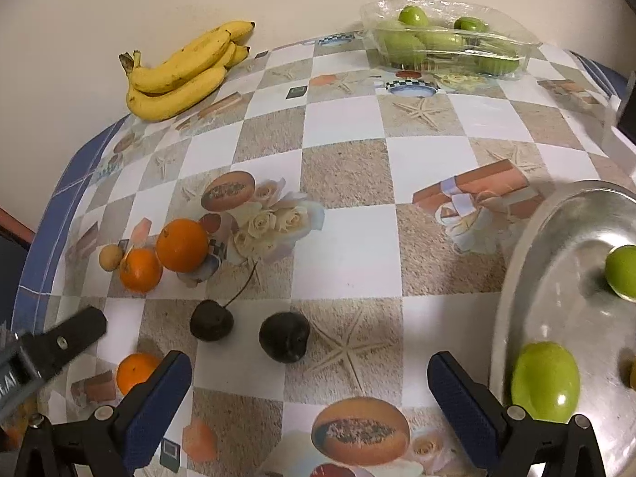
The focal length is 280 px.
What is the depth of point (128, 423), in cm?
5.8
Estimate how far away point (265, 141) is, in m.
0.227
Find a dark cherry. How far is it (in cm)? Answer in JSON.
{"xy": [285, 331], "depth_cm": 14.1}
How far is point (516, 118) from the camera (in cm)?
16.5
